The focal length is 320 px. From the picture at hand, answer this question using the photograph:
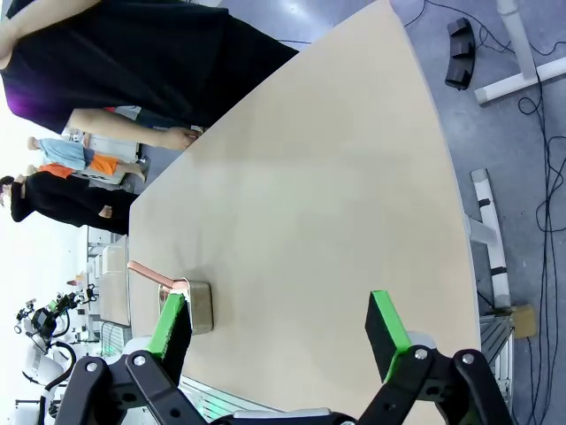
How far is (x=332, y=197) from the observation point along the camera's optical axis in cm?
44.1

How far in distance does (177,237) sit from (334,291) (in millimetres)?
531

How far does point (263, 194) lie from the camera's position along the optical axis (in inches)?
21.85

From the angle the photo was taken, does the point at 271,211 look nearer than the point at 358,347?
No

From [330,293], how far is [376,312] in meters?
0.311

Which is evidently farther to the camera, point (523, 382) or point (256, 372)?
point (523, 382)

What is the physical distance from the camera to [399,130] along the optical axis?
370 millimetres

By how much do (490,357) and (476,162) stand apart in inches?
29.11

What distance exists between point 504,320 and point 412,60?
2.419 feet

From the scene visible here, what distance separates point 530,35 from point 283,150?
1.181m

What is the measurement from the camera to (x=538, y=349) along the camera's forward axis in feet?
2.476

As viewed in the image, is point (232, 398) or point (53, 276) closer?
point (232, 398)

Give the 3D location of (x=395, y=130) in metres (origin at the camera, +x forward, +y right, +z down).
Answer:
(0.374, 0.139, -0.110)

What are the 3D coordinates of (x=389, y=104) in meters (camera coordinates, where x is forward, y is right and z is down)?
(0.383, 0.137, -0.149)

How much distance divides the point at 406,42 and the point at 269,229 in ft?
1.180

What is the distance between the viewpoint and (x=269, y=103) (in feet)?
1.887

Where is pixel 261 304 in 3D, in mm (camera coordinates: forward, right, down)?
(529, -38, 144)

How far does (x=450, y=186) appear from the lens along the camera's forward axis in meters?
0.315

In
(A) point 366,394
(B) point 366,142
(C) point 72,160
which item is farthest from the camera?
(C) point 72,160

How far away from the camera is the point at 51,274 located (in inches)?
114.19

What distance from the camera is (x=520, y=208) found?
86.8cm

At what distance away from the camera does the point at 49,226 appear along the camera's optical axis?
294.0 cm

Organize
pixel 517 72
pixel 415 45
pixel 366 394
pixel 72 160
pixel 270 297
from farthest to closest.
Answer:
pixel 72 160 → pixel 415 45 → pixel 517 72 → pixel 270 297 → pixel 366 394
